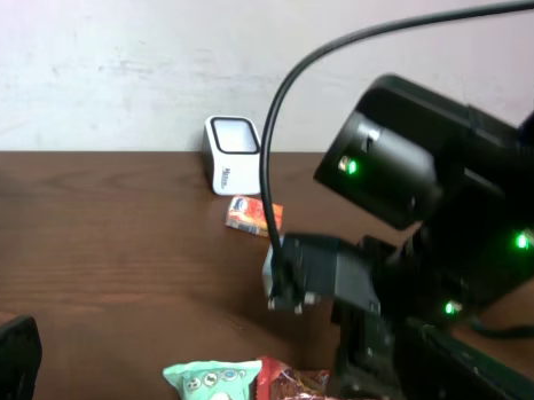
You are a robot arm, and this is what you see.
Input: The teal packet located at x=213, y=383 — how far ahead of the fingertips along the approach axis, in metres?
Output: about 0.138 metres
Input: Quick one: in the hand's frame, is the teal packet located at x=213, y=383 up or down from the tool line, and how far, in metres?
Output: down by 0.191 metres
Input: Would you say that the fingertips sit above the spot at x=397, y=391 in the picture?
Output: yes
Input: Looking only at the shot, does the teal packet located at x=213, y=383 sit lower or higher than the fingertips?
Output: lower
